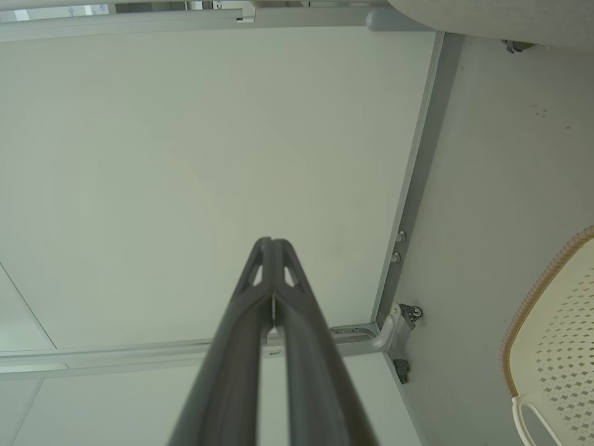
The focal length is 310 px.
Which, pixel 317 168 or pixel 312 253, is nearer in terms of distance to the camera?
pixel 317 168

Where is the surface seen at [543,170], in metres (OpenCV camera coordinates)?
(0.418, -0.090, 0.554)

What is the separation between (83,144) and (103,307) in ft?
1.828

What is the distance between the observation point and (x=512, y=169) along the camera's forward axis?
2.022ft

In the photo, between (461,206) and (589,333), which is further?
(461,206)

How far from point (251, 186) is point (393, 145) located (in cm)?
37.7

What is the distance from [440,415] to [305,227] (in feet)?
2.178

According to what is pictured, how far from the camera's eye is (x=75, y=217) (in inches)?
29.64

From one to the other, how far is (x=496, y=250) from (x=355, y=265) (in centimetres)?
41.1

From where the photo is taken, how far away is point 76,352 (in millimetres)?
1018

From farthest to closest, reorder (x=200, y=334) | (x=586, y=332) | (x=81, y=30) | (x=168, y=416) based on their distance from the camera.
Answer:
(x=200, y=334) > (x=168, y=416) > (x=81, y=30) > (x=586, y=332)

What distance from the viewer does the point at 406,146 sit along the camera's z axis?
2.660ft

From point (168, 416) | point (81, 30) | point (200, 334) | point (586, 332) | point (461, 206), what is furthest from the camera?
point (200, 334)

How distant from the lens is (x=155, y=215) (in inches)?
31.18

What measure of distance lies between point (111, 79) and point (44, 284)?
678 millimetres

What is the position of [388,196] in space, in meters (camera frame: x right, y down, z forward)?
(0.253, -0.075, 0.882)

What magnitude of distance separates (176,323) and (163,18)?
901mm

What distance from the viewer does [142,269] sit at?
878 mm

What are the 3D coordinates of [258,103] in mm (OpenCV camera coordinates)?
(-90, -274, 692)

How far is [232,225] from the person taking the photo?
33.48 inches

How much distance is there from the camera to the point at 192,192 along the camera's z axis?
77.8 cm

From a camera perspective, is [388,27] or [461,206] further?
[461,206]

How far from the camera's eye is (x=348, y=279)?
1033 mm
